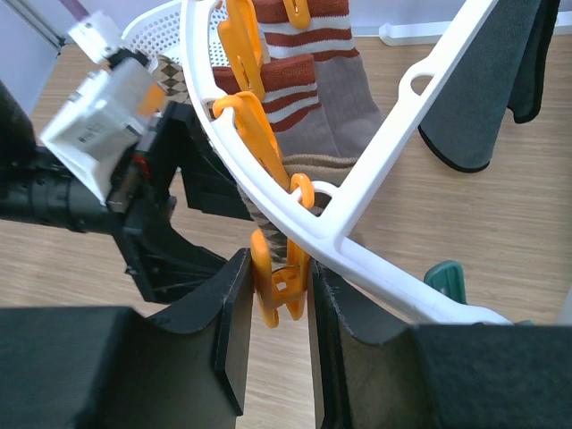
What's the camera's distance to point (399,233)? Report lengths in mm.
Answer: Approximately 519 mm.
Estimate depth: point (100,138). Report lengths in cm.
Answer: Somewhere near 17.3 cm.
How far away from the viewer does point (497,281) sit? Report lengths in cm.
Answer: I'd say 46.8 cm.
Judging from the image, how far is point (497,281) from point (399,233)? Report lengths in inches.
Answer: Straight line: 5.6 in.
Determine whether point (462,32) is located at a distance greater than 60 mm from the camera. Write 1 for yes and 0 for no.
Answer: 1
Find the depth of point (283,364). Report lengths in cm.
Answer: 49.6 cm, roughly.
